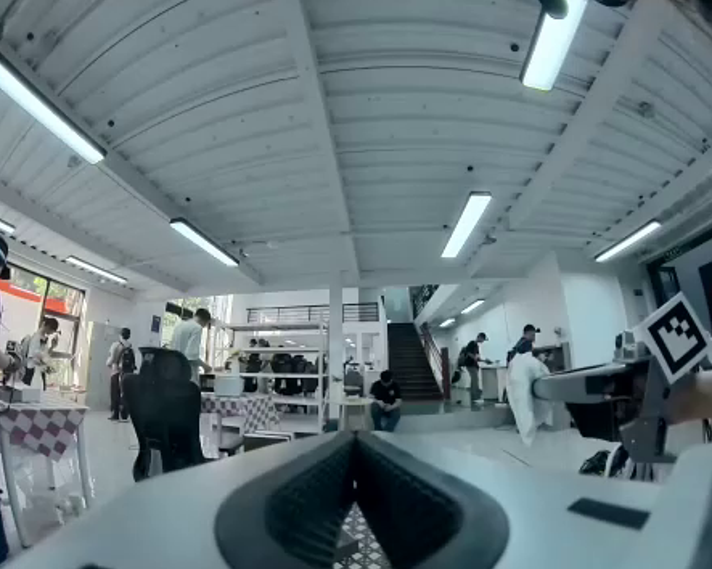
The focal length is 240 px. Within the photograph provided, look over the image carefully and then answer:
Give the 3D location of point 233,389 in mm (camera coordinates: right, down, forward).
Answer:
(-1358, 1142, 2344)

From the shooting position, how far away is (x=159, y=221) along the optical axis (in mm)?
2582

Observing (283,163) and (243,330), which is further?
(243,330)

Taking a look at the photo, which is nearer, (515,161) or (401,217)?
(515,161)

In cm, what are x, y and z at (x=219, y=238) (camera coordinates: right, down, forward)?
(-192.3, -68.3, 317.3)

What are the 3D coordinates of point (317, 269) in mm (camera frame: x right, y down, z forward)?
(-674, -273, 4216)

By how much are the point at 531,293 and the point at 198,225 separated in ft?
17.560

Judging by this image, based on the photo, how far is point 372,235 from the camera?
312.6cm

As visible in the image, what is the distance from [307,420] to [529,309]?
14.317 feet

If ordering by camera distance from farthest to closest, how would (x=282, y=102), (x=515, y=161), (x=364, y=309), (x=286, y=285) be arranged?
(x=364, y=309) → (x=286, y=285) → (x=515, y=161) → (x=282, y=102)

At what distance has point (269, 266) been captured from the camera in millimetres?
4022

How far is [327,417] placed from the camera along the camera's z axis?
3.423 meters

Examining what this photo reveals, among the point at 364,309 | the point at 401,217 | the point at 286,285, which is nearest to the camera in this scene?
the point at 401,217

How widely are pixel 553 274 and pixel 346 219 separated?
3365 mm

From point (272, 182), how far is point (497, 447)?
4067 mm

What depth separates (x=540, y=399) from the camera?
213 millimetres

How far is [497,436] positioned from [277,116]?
4.529m

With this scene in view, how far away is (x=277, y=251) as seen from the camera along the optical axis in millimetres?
3574

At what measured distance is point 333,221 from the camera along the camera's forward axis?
2.992 meters

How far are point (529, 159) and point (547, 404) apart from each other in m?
2.629

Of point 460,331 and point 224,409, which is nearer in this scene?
point 224,409

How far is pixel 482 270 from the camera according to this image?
13.780ft

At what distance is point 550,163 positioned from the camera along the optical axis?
183.4 centimetres
